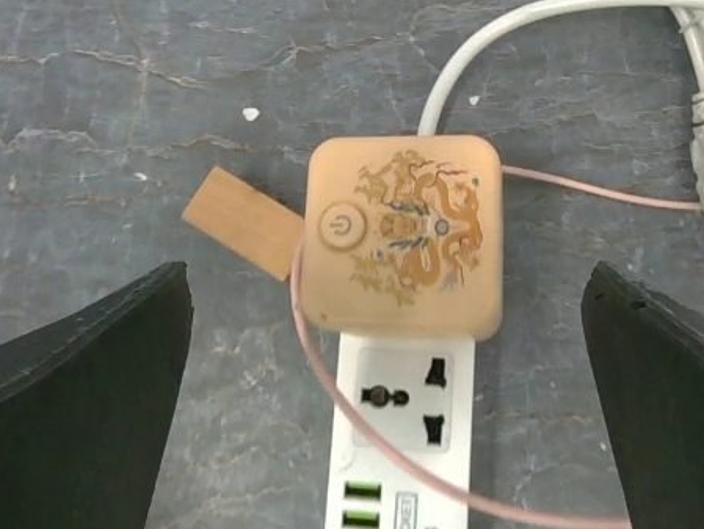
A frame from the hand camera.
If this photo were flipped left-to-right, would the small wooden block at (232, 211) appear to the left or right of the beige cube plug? right
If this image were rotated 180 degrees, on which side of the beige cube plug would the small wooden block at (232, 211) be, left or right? right
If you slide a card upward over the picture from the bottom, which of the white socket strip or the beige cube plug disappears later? the beige cube plug
